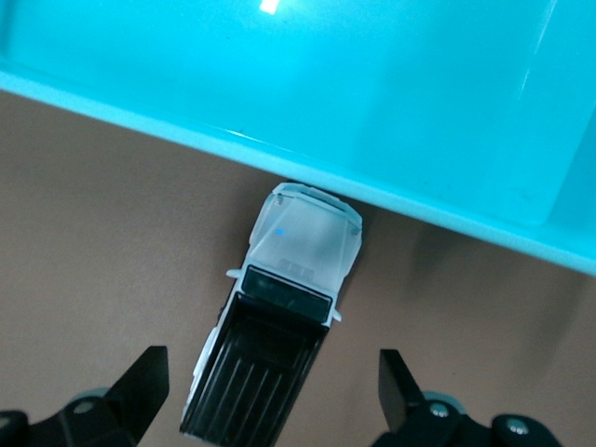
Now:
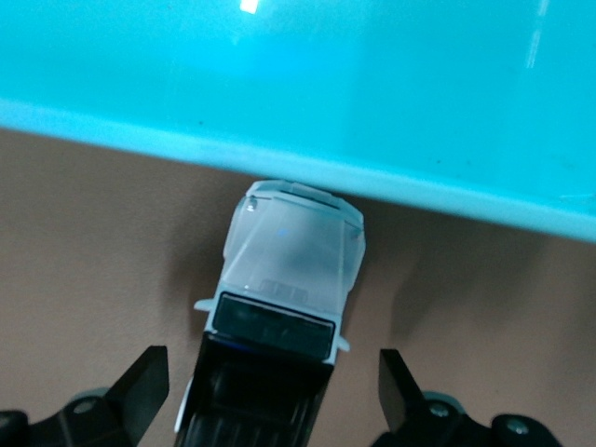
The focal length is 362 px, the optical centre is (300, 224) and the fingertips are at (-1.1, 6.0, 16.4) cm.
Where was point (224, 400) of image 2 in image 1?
[243, 345]
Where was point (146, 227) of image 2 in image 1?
[191, 207]
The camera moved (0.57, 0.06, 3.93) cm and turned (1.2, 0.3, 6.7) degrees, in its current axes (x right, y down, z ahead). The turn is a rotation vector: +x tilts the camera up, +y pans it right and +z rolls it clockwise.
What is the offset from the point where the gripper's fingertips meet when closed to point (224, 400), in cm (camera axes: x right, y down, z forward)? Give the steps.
Same point in image 1: (243, 345)
Lens distortion: small
With the camera's turn undone = (243, 345) rotated by (-1.2, -0.3, -6.7) degrees = (256, 360)
Disparity in y = 360 - 400 = -40 px
Pixels from centre = 360 - 224 = 136 px
Depth = (focal length * move down - pixels from centre * move ahead) / disparity = (362 * 0.06 - 136 * 3.93) / (-40) = (21.72 - 534.48) / (-40) = -512.76 / (-40) = 12.8 cm
Right of the camera = (x - centre x) * depth / focal length = (224 - 300) * 12.8 / 362 = -2.7 cm
Down from the camera = (y - centre y) * depth / focal length = (400 - 224) * 12.8 / 362 = 6.2 cm
Offset = (right, down, depth) - fingertips = (-2.7, 6.2, 12.8) - (-1.1, 6.0, 16.4) = (-1.6, 0.2, -3.6) cm
If I closed now, would that point be between the fingertips? maybe
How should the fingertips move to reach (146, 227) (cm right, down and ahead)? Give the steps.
Same point in image 1: (191, 207)
Lens distortion: small
With the camera's turn undone = (191, 207) rotated by (-1.2, -0.3, -6.7) degrees = (188, 228)
Disparity in x = 188 - 146 = 42 px
Pixels from centre = 188 - 300 = -112 px
Depth = (focal length * move right - pixels from centre * move ahead) / disparity = (362 * 0.57 - (-112) * 3.93) / 42 = (206.34 - (-440.16)) / 42 = 646.5 / 42 = 15.4 cm
Right of the camera = (x - centre x) * depth / focal length = (146 - 300) * 15.4 / 362 = -6.6 cm
Down from the camera = (y - centre y) * depth / focal length = (227 - 224) * 15.4 / 362 = 0.1 cm
Offset = (right, down, depth) - fingertips = (-6.6, 0.1, 15.4) - (-1.1, 6.0, 16.4) = (-5.5, -5.9, -1.0) cm
If I closed now, would that point be between the fingertips? no
